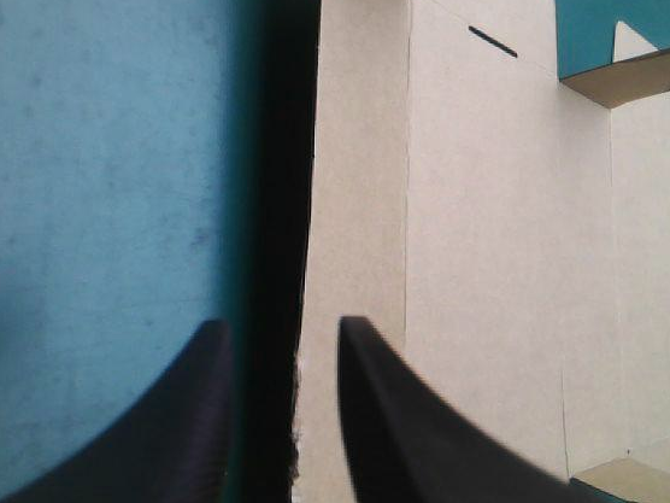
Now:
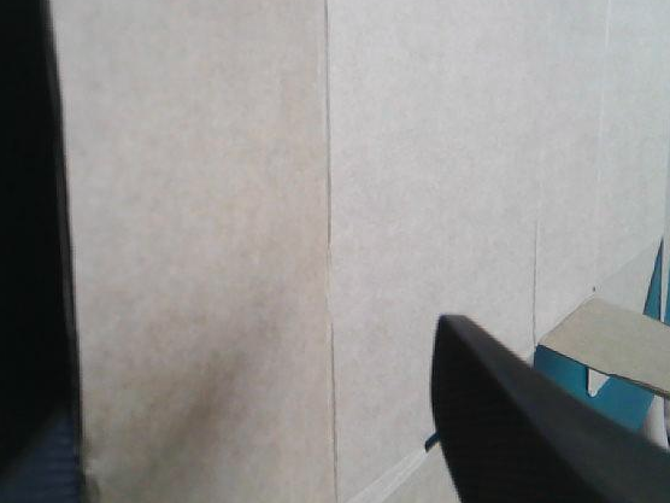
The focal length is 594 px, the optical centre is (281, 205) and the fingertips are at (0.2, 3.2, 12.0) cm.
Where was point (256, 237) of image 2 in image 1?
[366, 299]
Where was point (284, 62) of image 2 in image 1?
[384, 221]
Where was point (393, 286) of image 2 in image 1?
[445, 376]
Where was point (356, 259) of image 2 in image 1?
[421, 348]
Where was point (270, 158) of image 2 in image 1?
[375, 264]
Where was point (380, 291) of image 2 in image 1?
[436, 375]
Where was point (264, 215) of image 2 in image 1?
[371, 291]
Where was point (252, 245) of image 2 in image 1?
[365, 302]
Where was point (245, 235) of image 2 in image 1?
[362, 295]
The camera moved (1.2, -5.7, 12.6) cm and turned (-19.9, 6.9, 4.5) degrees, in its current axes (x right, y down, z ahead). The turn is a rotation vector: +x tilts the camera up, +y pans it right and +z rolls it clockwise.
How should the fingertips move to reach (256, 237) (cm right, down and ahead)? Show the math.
Match in image 1: (366, 299)
Lens distortion: small
Without the rotation = (366, 299) rotated by (19.9, -6.9, -4.5) degrees = (293, 86)
Disparity in y = 86 - 237 = -151 px
Pixels from centre = 86 - 205 = -119 px
Depth = (focal length * move down - pixels from centre * move ahead) / disparity = (594 * (-5.7) - (-119) * 12.6) / (-151) = (-3385.8 - (-1499.4)) / (-151) = -1886.4 / (-151) = 12.5 cm
Right of the camera = (x - centre x) * depth / focal length = (256 - 281) * 12.5 / 594 = -0.5 cm
Down from the camera = (y - centre y) * depth / focal length = (237 - 205) * 12.5 / 594 = 0.7 cm
From the fingertips = (right, down, depth) - fingertips = (-0.5, 0.7, 12.5) - (0.2, 3.2, 12.0) = (-0.7, -2.5, 0.5) cm
Is that point where the fingertips would close? no
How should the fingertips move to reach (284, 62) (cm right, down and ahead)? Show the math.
Match in image 1: (384, 221)
Lens distortion: small
Without the rotation = (384, 221) rotated by (19.9, -6.9, -4.5) degrees = (307, 3)
Disparity in y = 3 - 62 = -59 px
Pixels from centre = 3 - 205 = -202 px
Depth = (focal length * move down - pixels from centre * move ahead) / disparity = (594 * (-5.7) - (-202) * 12.6) / (-59) = (-3385.8 - (-2545.2)) / (-59) = -840.6 / (-59) = 14.2 cm
Right of the camera = (x - centre x) * depth / focal length = (284 - 281) * 14.2 / 594 = 0.1 cm
Down from the camera = (y - centre y) * depth / focal length = (62 - 205) * 14.2 / 594 = -3.4 cm
From the fingertips = (right, down, depth) - fingertips = (0.1, -3.4, 14.2) - (0.2, 3.2, 12.0) = (-0.1, -6.6, 2.2) cm
Is that point where the fingertips would close? no
